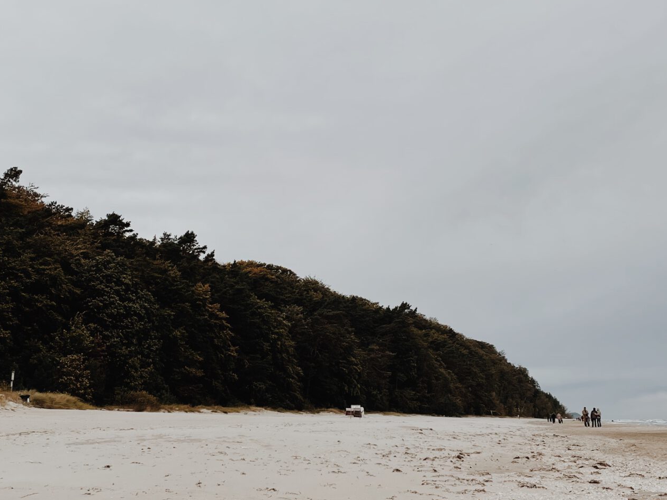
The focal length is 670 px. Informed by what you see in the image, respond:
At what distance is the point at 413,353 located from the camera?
74061 mm

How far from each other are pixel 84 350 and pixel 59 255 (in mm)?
7644

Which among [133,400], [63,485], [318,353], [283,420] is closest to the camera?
[63,485]

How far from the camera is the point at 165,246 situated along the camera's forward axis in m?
53.3

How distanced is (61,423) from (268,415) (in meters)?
18.2

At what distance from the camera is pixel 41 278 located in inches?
1471

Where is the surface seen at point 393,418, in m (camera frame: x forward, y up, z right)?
(43.38, -11.10, 3.94)

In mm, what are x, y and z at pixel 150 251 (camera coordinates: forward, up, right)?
(52023, -208, -14091)

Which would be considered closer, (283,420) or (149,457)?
(149,457)

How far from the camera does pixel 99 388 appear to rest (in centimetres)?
3511

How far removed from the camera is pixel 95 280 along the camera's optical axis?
4002 centimetres

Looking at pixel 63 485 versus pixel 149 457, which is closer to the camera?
pixel 63 485

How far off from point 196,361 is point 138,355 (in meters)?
5.53

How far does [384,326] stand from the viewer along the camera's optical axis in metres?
76.2

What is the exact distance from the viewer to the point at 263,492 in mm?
8732

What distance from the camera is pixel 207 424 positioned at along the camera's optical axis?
23.2 metres

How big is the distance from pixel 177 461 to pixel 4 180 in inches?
1703

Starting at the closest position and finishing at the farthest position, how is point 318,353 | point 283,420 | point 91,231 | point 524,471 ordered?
point 524,471
point 283,420
point 91,231
point 318,353

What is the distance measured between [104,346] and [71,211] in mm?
25795

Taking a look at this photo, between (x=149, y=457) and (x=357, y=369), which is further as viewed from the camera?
(x=357, y=369)

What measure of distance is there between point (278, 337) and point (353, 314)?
85.7 ft

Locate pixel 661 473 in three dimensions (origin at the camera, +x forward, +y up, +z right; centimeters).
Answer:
(1329, -454, 663)

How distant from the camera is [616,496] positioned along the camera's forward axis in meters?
10.1
